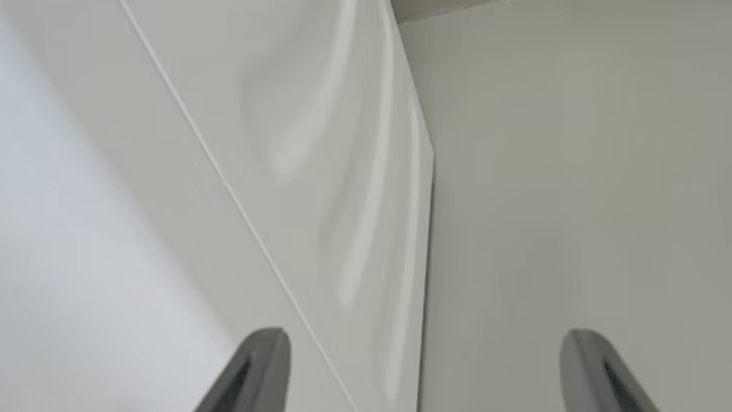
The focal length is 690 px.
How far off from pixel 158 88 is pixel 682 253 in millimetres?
449

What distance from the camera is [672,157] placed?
612mm

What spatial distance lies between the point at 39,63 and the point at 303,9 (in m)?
0.211

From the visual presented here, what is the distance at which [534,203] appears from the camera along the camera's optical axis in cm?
62.6

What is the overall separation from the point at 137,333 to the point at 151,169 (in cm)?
6.6

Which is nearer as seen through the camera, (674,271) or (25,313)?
(25,313)

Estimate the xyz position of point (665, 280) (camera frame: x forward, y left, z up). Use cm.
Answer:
(52.0, -23.5, -5.8)

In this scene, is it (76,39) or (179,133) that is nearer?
(76,39)

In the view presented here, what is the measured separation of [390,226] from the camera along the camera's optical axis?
0.491 metres

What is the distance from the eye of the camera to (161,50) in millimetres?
233

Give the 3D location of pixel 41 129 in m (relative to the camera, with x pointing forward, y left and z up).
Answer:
(0.189, 0.087, 0.021)

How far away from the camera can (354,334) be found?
1.246ft

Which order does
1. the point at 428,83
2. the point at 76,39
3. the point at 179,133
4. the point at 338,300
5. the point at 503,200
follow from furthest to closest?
the point at 428,83
the point at 503,200
the point at 338,300
the point at 179,133
the point at 76,39

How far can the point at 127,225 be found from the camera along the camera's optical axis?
0.213 metres

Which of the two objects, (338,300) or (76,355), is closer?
(76,355)

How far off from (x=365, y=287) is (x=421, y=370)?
150mm

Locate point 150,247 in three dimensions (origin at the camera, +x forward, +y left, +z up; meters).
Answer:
(0.220, 0.068, -0.014)

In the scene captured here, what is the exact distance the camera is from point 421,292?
0.553m

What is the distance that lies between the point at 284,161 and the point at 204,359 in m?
0.102

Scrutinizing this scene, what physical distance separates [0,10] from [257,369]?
130mm

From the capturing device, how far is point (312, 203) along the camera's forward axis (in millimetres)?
347

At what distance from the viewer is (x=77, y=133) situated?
0.633 ft

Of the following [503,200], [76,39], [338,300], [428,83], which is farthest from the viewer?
[428,83]
